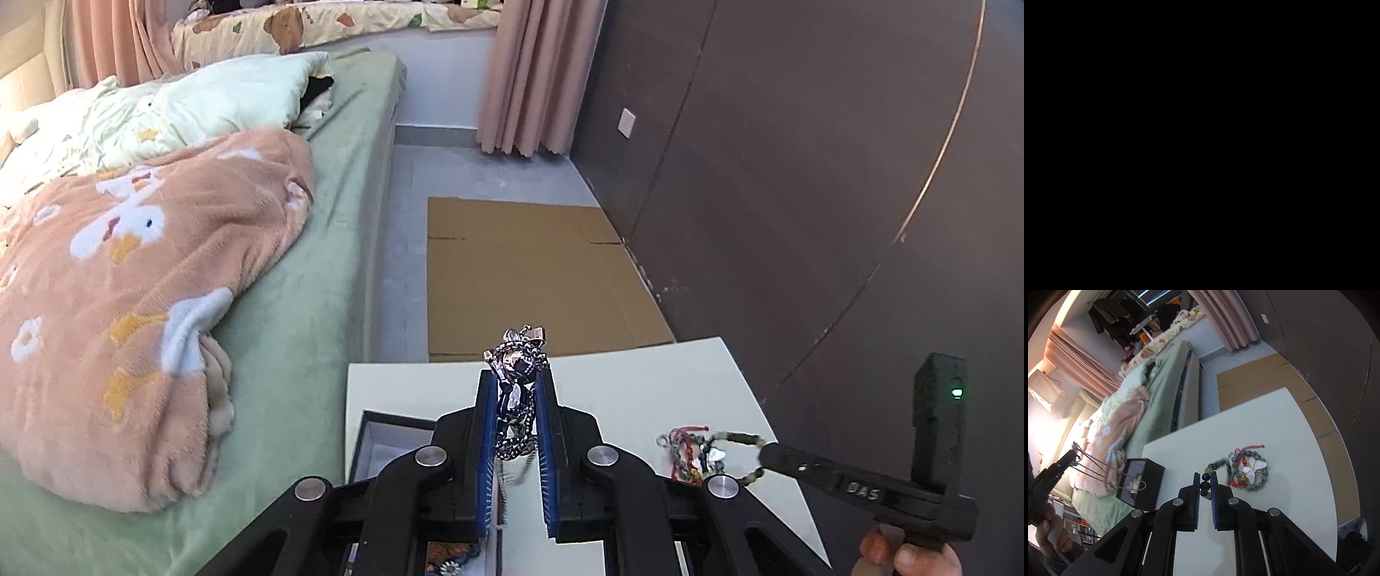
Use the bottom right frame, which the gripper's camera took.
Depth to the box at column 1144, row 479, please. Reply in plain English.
Relative to the camera, the box at column 1144, row 479 sits at a depth of 26.5 centimeters.
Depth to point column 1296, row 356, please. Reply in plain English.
Relative to the camera, point column 1296, row 356 sits at a depth of 64.0 centimeters.
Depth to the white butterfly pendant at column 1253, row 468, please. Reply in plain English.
Relative to the camera, the white butterfly pendant at column 1253, row 468 sits at a depth of 19.7 centimeters.
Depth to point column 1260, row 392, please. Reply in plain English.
Relative to the camera, point column 1260, row 392 sits at a depth of 85.7 centimeters.
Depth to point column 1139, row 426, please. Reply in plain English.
Relative to the camera, point column 1139, row 426 sits at a depth of 54.8 centimeters.
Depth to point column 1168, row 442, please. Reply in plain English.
Relative to the camera, point column 1168, row 442 sits at a depth of 36.6 centimeters.
